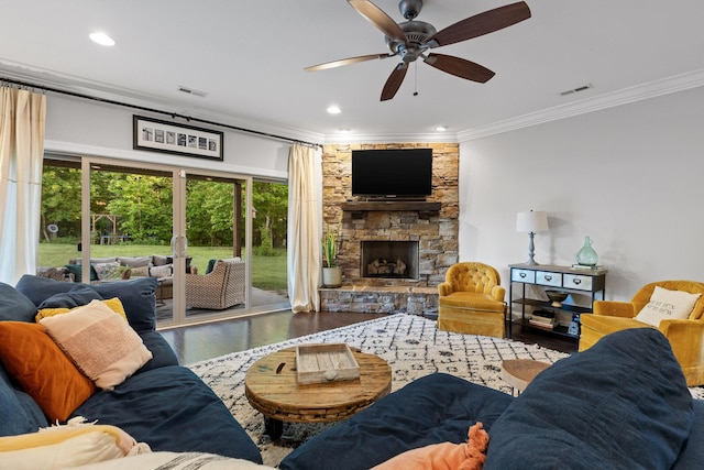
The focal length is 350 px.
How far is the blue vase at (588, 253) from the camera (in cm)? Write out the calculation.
Edge pixels: (587, 235), (587, 267)
True size ≈ 35.7 cm
Apparent size = 267 − 235 = 32 px
Depth = focal length × true size ÷ apparent size = 350 × 35.7 ÷ 32 = 390.5 cm
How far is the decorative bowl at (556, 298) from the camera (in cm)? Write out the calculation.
Edge pixels: (546, 294), (569, 294)
True size ≈ 26.9 cm
Apparent size = 569 − 546 = 23 px
Depth = focal length × true size ÷ apparent size = 350 × 26.9 ÷ 23 = 409.3 cm
